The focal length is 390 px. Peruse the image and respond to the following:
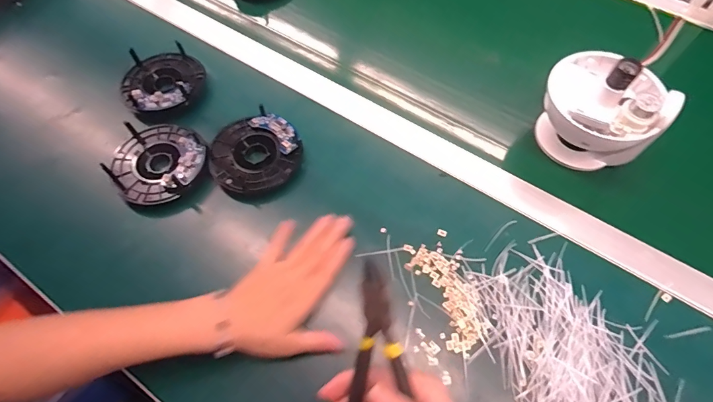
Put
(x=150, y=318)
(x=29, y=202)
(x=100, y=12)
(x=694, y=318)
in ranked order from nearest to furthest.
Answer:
(x=150, y=318)
(x=694, y=318)
(x=29, y=202)
(x=100, y=12)

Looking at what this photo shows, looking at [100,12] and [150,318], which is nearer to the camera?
[150,318]

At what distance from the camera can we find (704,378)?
0.35m

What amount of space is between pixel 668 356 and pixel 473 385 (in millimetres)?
182

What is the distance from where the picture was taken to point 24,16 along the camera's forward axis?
587 millimetres

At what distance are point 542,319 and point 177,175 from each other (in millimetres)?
389

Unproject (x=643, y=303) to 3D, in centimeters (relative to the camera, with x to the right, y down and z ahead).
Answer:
(27.8, 9.9, 37.9)

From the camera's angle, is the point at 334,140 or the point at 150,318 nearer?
the point at 150,318

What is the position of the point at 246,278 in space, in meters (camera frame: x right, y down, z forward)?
(-0.102, 0.072, 0.362)

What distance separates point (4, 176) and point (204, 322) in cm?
33.2

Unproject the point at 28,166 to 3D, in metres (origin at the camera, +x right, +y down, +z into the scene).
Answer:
(-0.380, -0.040, 0.453)

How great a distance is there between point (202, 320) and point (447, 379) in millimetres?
217

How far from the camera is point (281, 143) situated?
0.43 meters

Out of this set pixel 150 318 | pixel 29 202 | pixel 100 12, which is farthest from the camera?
pixel 100 12

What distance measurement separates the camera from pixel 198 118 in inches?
19.13

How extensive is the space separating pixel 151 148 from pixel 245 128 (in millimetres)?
106

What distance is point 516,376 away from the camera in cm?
34.6

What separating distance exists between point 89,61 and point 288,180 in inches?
18.41

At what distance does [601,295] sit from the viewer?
15.00 inches

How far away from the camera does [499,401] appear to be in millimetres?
337

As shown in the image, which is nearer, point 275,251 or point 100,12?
point 275,251

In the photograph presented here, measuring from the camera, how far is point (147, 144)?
44.6 cm

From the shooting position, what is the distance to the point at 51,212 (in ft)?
1.47
